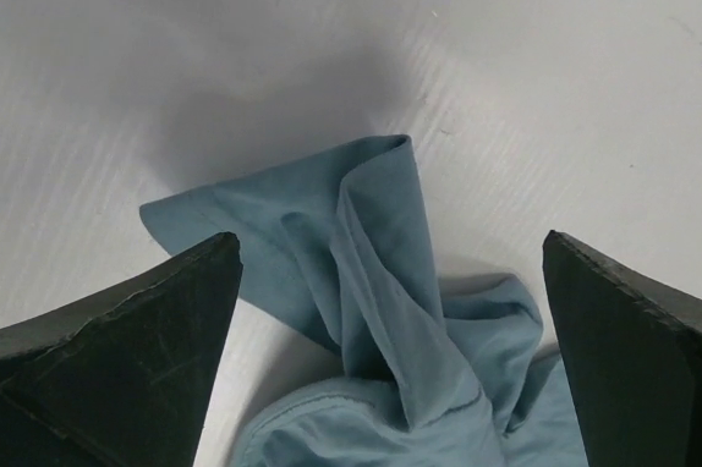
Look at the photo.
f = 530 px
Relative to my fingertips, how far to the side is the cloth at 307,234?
Left: 3.4 centimeters
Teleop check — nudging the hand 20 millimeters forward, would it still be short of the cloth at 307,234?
Yep
